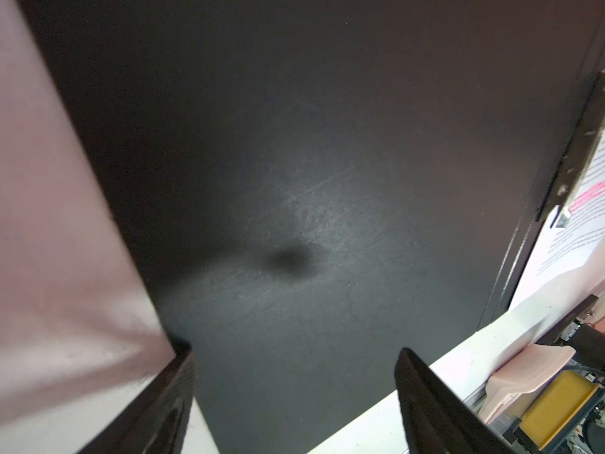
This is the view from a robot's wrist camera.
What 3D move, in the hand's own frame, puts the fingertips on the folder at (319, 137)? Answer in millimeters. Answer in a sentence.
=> Relative to the jaws and in their own frame, the folder at (319, 137) is 11 millimeters to the right, 74 millimeters up and 25 millimeters forward.
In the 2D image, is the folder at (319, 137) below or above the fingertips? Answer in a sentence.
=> The folder at (319, 137) appears above the fingertips in the 2D image.
